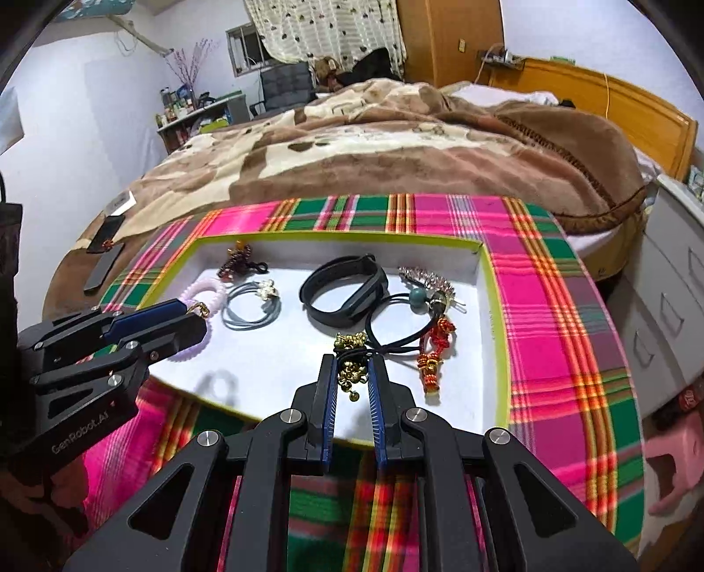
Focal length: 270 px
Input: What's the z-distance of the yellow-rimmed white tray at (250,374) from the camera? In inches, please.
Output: 6.8 in from the camera.
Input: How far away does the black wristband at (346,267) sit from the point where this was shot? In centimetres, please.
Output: About 21.5 cm from the camera.
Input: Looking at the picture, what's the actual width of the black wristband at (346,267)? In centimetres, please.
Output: Close to 6.5 cm.
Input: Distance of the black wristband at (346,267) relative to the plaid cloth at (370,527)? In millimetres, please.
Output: I'd say 182 mm.
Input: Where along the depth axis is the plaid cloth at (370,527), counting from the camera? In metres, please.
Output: I'd estimate 0.102 m.
